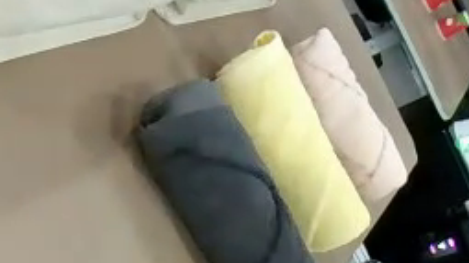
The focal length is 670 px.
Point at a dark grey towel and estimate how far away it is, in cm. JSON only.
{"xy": [203, 160], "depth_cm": 49.3}
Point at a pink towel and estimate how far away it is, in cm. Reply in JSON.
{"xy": [366, 151], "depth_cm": 79.0}
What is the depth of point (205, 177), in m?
0.498
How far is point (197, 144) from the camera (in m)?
0.489
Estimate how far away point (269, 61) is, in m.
0.613
